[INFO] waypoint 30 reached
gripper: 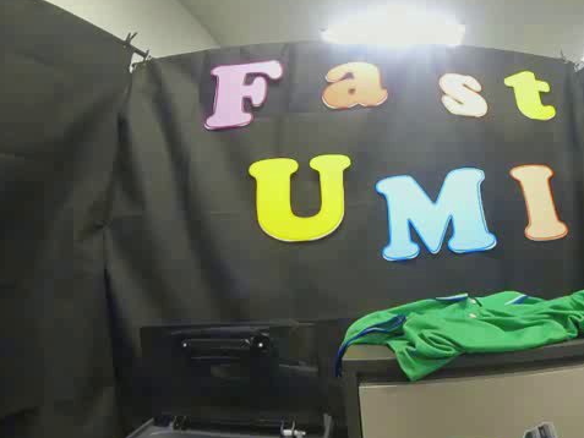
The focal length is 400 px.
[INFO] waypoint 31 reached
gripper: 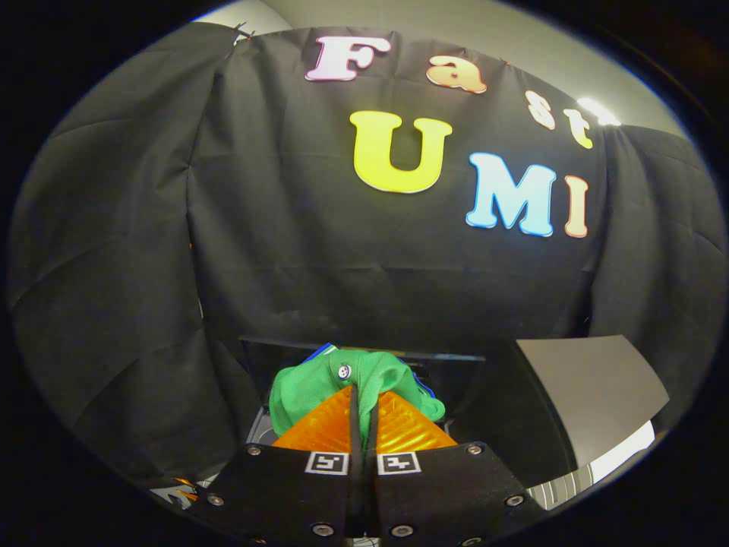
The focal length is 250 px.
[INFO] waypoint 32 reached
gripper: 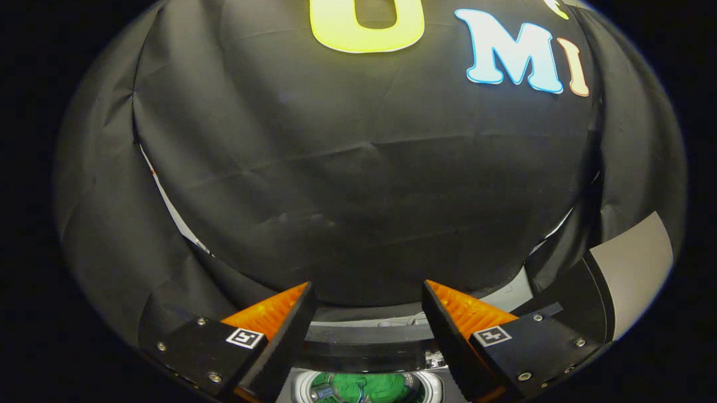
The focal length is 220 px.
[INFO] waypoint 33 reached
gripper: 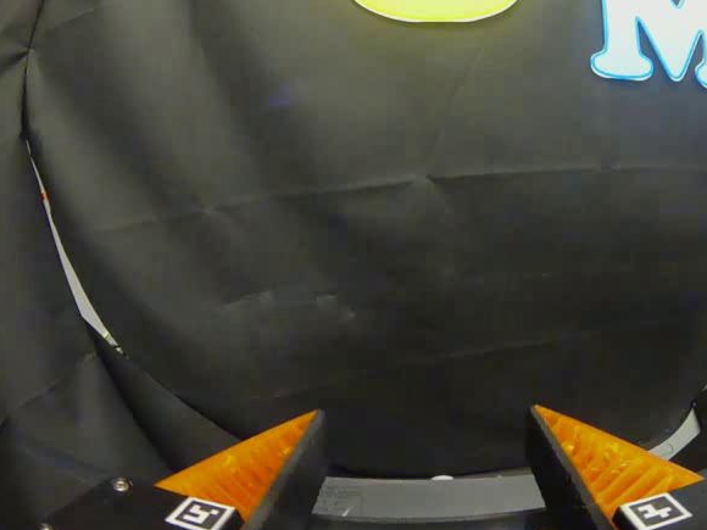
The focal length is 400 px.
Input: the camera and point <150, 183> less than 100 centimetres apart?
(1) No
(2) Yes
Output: 2
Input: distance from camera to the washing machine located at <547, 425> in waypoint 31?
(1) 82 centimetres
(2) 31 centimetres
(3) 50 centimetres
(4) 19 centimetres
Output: 4
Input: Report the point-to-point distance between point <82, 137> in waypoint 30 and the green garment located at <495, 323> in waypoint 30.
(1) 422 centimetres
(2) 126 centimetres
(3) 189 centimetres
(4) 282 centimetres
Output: 2
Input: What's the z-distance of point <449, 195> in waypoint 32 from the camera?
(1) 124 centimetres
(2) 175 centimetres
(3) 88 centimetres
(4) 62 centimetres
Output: 4
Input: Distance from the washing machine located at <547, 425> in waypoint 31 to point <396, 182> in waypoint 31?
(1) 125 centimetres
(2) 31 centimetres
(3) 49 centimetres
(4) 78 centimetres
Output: 4
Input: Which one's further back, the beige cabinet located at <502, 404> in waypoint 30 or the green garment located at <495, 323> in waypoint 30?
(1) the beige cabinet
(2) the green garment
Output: 2
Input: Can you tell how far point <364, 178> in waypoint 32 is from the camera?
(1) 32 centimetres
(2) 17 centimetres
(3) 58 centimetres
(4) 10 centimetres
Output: 3
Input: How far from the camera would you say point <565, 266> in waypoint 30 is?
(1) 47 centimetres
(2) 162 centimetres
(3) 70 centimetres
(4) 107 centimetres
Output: 4
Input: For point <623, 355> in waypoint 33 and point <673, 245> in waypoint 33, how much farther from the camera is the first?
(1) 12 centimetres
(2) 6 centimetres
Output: 1
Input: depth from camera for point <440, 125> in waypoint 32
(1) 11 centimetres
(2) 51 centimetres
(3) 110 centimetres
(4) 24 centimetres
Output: 2
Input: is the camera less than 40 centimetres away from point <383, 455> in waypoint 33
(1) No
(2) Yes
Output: 1
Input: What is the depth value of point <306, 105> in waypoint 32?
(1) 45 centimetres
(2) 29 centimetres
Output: 1
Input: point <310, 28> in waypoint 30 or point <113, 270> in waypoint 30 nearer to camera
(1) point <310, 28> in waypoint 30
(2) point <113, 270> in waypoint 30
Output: 2
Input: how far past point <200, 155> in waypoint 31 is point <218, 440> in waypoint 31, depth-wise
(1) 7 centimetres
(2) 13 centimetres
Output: 2
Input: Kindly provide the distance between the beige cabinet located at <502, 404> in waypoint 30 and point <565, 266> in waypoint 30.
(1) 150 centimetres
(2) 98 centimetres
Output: 2
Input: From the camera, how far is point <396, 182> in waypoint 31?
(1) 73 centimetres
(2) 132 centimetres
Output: 1
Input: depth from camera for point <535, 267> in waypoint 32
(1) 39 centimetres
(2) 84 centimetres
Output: 2
